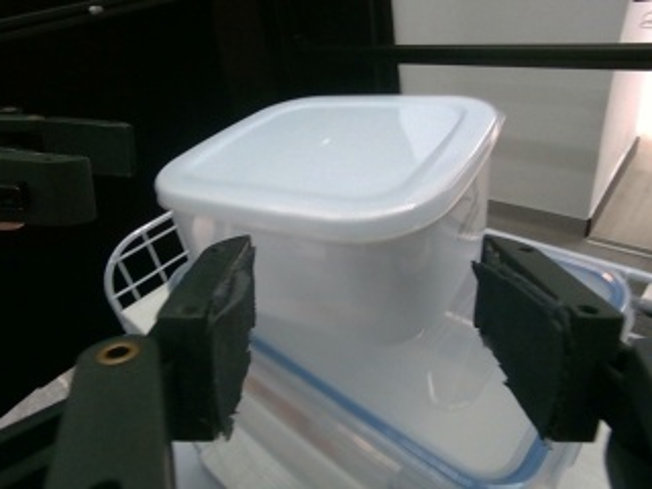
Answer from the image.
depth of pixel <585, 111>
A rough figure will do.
1.4 m

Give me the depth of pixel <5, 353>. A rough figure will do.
1.1 m

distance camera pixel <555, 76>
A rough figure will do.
1.4 m

